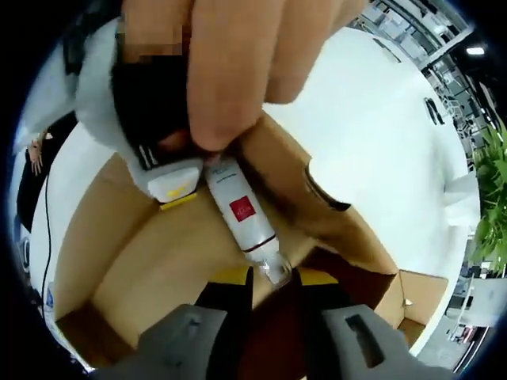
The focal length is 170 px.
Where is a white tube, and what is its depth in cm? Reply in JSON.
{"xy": [249, 225], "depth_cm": 12.1}
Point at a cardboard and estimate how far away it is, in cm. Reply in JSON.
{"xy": [135, 260], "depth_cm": 12.1}
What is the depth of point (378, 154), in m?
0.203
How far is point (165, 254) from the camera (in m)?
0.130
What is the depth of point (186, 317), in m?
0.047
